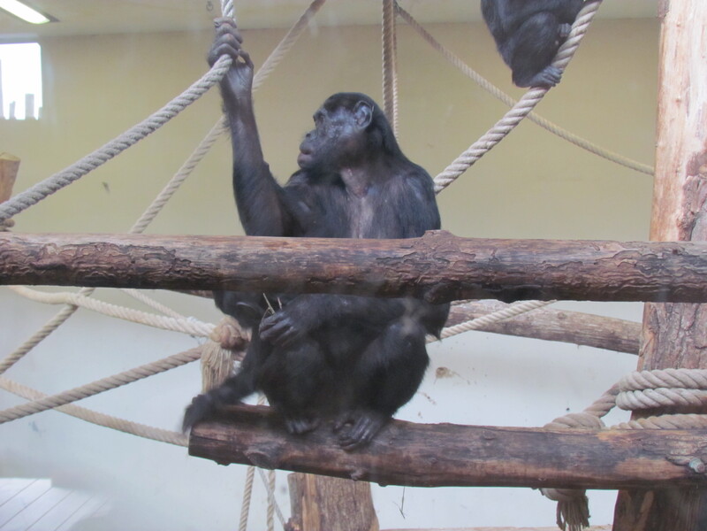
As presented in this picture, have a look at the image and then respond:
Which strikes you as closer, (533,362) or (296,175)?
(296,175)

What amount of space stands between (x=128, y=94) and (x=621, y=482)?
3749mm

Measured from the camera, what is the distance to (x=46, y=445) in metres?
4.65

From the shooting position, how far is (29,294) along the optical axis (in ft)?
12.3

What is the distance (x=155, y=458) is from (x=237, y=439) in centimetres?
304

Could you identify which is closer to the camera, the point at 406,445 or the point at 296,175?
the point at 406,445

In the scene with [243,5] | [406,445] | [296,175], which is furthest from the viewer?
[243,5]

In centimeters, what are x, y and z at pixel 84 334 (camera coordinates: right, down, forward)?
(-190, 49, 460)

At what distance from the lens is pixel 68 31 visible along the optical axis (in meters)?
4.20

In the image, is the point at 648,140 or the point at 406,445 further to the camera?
the point at 648,140

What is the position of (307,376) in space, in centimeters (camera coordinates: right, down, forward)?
(-14, 34, 197)

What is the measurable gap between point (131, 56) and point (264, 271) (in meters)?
3.49

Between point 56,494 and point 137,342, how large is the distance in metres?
1.19

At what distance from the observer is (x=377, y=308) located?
2051 millimetres

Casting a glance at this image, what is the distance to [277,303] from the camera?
2127mm

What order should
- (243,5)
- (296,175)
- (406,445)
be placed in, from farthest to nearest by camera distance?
(243,5) > (296,175) > (406,445)

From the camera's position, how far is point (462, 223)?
14.3 ft

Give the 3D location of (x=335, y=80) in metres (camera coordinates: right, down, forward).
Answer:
(-0.11, -1.15, 4.06)

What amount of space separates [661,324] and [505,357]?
239 cm

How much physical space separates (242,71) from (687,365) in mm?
1750

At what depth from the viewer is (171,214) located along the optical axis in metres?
4.21

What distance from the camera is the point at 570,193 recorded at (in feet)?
14.4

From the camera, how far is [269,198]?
2.18 meters
